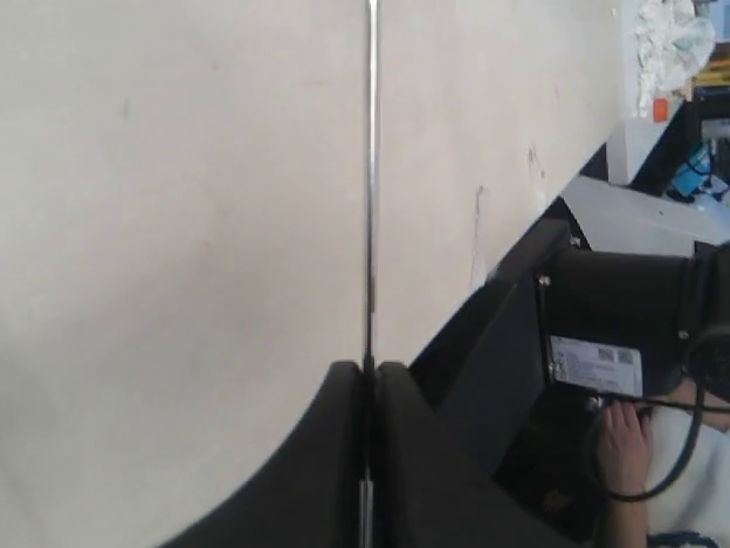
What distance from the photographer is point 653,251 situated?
4.734ft

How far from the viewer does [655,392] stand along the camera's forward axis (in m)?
0.40

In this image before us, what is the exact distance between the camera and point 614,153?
0.72 m

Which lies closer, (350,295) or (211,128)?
(211,128)

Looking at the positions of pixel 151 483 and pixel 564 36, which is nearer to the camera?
pixel 151 483

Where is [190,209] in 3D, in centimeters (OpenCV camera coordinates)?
(-5.8, -2.2, 19.1)

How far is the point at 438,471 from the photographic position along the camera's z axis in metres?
0.08

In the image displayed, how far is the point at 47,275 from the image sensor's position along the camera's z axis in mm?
156

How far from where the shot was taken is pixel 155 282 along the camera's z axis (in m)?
0.18

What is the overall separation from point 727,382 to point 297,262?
28.6 centimetres

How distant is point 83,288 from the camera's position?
16.4cm

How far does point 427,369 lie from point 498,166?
0.510 ft

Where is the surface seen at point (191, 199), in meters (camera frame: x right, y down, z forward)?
(-0.058, -0.025, 0.192)

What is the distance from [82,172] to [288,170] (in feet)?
0.28

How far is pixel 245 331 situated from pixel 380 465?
5.24 inches

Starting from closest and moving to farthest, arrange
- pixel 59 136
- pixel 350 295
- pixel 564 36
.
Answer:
1. pixel 59 136
2. pixel 350 295
3. pixel 564 36

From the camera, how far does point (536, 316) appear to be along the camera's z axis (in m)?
0.41

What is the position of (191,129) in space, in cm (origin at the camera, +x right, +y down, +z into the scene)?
(-5.8, -4.8, 19.0)

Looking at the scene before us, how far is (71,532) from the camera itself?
0.545 feet

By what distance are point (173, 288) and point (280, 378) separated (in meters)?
0.06

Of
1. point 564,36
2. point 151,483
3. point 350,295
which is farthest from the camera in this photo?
point 564,36

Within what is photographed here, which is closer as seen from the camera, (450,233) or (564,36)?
(450,233)

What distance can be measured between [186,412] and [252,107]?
11.1cm
